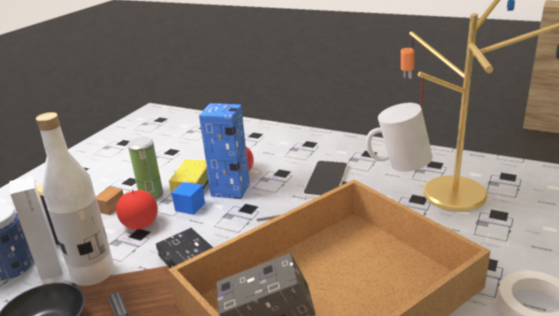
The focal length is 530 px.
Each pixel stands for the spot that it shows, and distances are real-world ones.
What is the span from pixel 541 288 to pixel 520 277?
0.125 feet

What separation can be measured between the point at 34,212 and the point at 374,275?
576 mm

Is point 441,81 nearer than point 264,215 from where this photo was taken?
Yes

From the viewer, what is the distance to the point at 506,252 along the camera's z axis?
3.046ft

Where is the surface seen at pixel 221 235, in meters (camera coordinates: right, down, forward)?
(-0.111, 0.149, 1.031)

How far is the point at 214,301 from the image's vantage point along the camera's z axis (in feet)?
2.831

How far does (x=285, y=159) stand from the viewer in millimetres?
1287

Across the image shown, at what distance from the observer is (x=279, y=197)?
3.729 ft

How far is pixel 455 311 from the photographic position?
0.815 m

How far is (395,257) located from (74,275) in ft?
1.819

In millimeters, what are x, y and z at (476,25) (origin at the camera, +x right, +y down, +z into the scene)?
(345, -232, 930)

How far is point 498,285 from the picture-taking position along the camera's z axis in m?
0.857

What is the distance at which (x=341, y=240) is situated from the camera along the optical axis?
98.2 centimetres

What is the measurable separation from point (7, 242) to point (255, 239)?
0.428 m

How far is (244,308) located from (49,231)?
403 mm

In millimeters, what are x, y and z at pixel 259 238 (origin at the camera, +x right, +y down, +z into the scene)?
(-35, 138, 916)

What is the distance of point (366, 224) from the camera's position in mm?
1023

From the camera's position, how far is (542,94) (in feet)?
8.629

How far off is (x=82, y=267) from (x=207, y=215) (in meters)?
0.274
